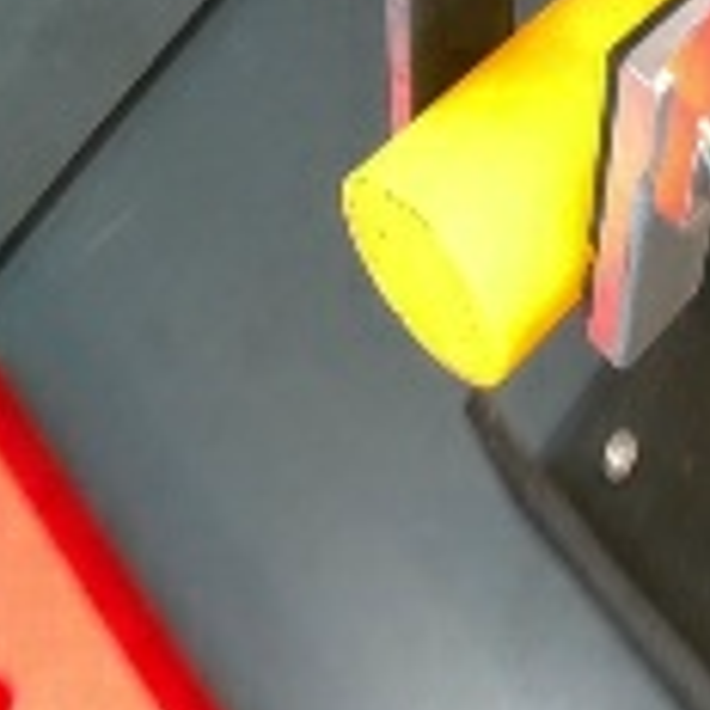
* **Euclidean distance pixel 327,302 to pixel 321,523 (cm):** 6.3
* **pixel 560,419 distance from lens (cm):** 31.9
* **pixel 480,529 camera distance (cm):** 31.8
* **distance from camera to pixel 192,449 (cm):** 36.2
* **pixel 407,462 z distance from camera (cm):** 33.4
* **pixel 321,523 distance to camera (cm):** 33.8
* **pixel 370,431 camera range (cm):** 34.1
